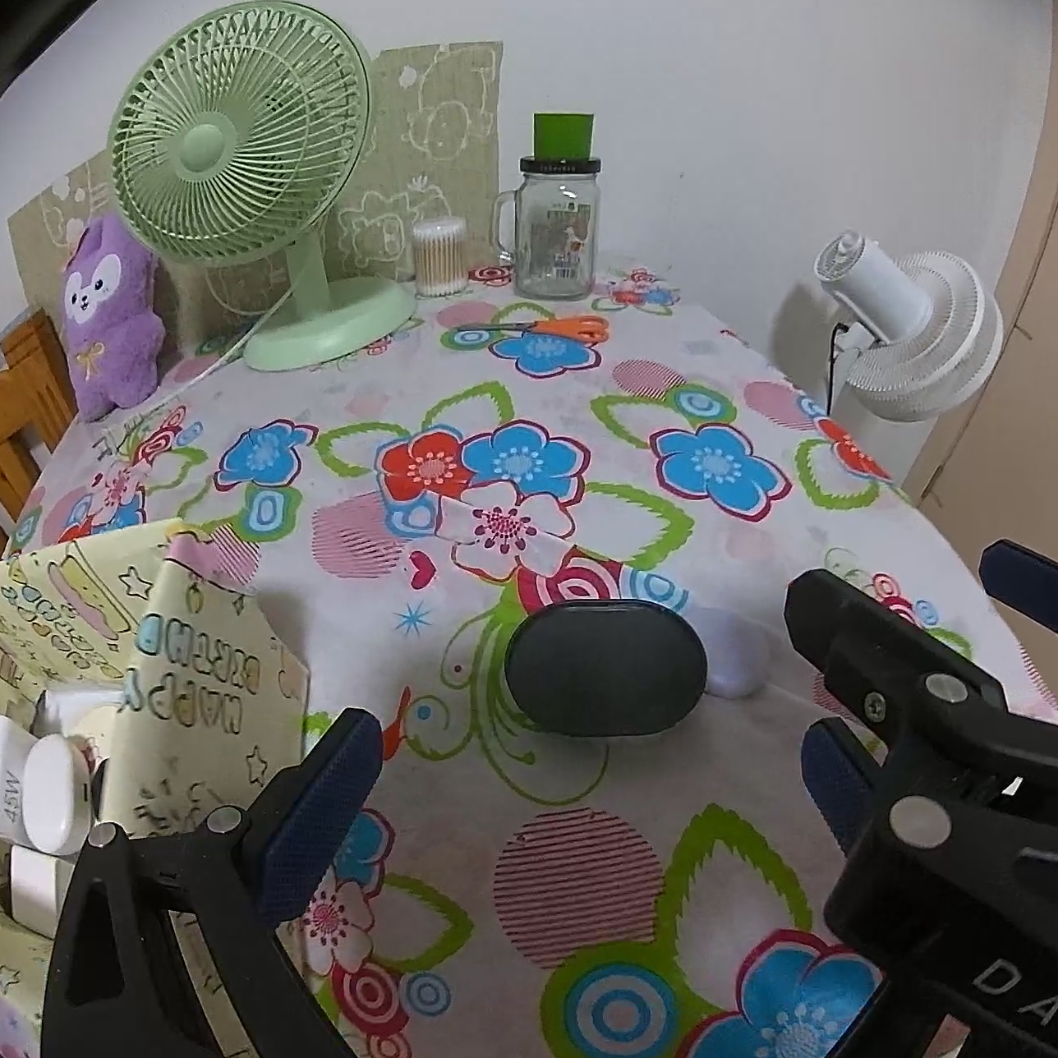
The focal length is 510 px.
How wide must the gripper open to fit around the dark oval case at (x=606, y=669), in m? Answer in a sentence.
A gripper closing on the dark oval case at (x=606, y=669) needs an opening of about 0.075 metres.
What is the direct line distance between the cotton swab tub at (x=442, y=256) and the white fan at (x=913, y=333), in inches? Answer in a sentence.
The estimated distance from the white fan at (x=913, y=333) to the cotton swab tub at (x=442, y=256) is 23.3 inches.
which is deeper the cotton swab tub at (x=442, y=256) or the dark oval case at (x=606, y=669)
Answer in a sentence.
When the cotton swab tub at (x=442, y=256) and the dark oval case at (x=606, y=669) are compared by camera distance, the farther is the cotton swab tub.
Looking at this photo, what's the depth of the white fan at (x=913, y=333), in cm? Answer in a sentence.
Measured from the camera, the white fan at (x=913, y=333) is 52.4 centimetres away.
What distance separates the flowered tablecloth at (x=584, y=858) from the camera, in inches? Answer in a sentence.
The flowered tablecloth at (x=584, y=858) lies at roughly 6.0 inches from the camera.
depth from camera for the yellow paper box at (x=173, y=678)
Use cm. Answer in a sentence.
Along the camera's viewing axis, the yellow paper box at (x=173, y=678) is 9.3 centimetres out.
